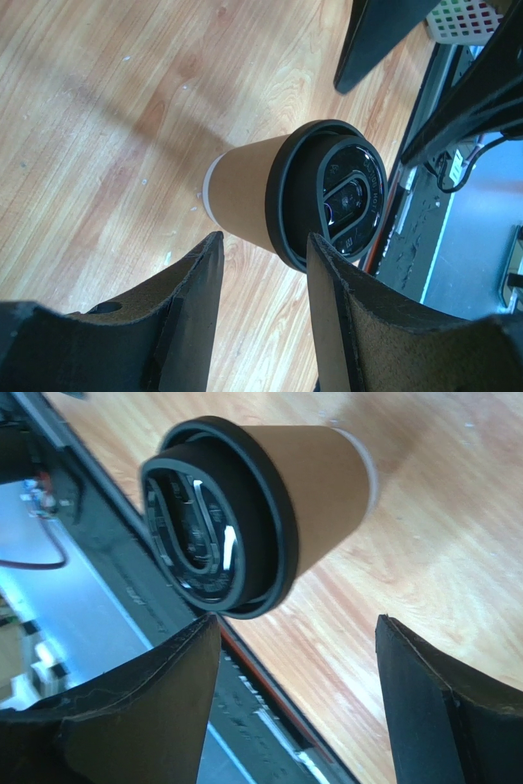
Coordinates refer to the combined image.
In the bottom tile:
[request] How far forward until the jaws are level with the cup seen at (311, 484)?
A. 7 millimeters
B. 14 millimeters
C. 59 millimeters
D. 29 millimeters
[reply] C. 59 millimeters
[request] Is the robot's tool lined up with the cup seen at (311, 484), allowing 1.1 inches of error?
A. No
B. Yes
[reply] B. Yes
